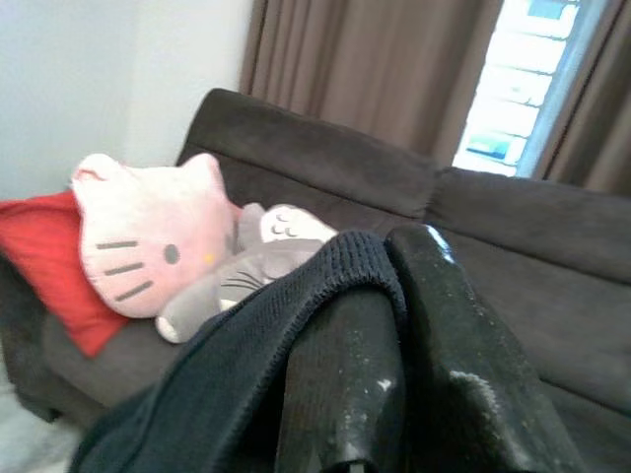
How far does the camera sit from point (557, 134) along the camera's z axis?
3.948 ft

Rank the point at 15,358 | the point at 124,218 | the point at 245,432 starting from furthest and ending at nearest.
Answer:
1. the point at 15,358
2. the point at 124,218
3. the point at 245,432

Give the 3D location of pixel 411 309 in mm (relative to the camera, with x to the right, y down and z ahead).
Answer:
(16, 13, 66)

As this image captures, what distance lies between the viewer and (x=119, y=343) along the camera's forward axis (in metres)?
0.801

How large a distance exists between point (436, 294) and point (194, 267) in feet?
2.682

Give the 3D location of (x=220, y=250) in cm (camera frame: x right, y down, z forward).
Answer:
(-21.7, 4.3, 90.2)

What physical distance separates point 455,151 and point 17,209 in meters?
1.174

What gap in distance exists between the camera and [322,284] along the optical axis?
67mm

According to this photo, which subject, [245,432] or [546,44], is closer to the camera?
[245,432]

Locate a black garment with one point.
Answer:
(247, 374)

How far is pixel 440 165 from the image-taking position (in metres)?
1.157

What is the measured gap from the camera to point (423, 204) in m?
1.104

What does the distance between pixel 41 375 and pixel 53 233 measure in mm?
395

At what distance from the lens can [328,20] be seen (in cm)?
135.2

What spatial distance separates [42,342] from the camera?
0.878 metres

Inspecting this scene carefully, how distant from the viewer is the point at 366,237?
0.081 meters

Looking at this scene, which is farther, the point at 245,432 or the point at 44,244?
the point at 44,244

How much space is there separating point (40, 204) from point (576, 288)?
121.3 cm
